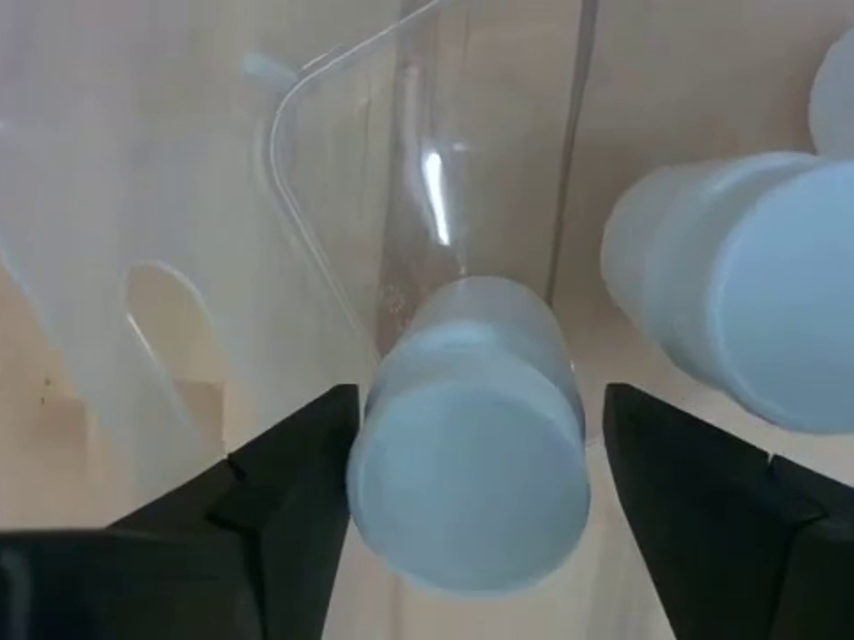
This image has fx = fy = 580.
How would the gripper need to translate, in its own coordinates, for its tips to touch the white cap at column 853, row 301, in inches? 1.7 inches right / 1.3 inches up / 1.0 inches back
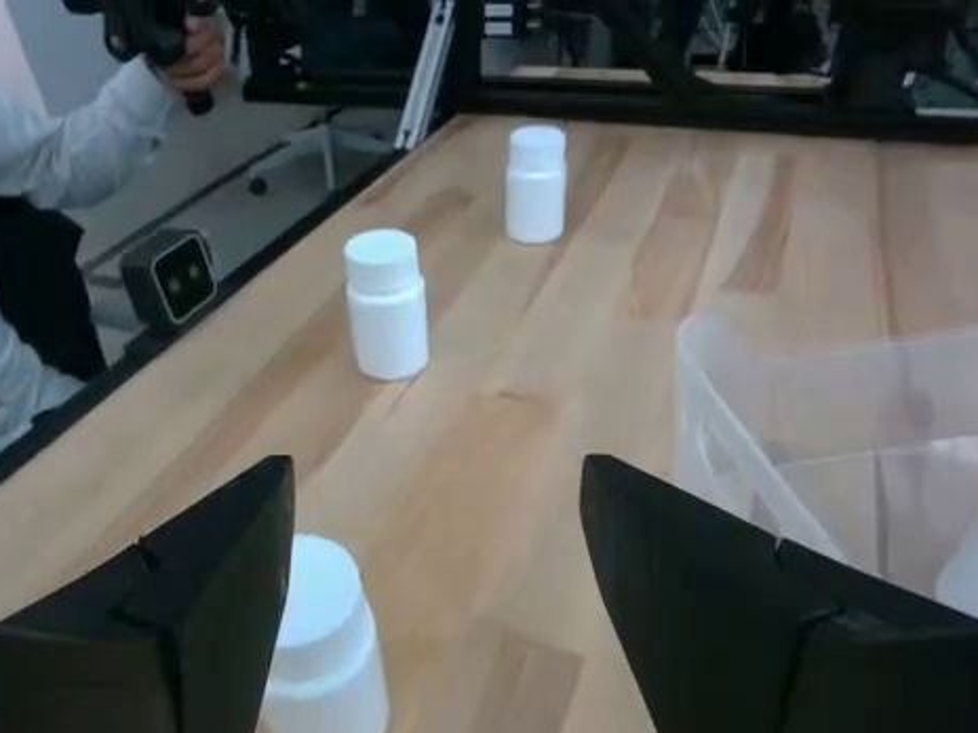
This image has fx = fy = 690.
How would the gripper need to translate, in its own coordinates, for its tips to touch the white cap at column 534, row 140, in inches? 3.3 inches right / 1.7 inches up / 14.9 inches forward
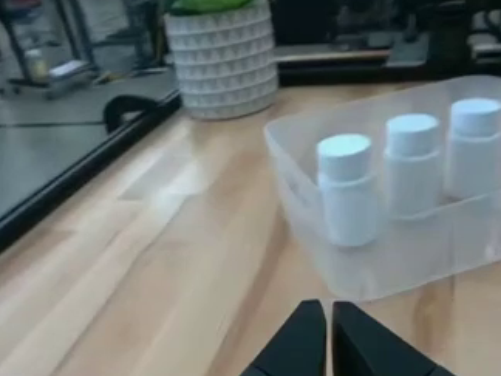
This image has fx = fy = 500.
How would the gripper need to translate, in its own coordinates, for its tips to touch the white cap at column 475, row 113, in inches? 5.0 inches right / 0.6 inches up / 10.7 inches forward
